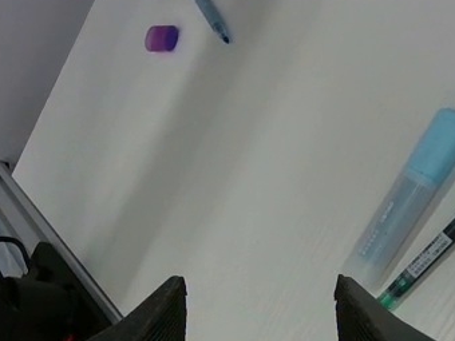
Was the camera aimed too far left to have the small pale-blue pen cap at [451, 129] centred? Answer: yes
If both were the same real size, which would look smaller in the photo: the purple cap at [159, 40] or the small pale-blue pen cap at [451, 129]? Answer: the purple cap
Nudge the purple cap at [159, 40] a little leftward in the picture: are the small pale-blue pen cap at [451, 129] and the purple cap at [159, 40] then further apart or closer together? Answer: further apart
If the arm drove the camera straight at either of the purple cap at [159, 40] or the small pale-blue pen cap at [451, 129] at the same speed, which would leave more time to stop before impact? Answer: the purple cap
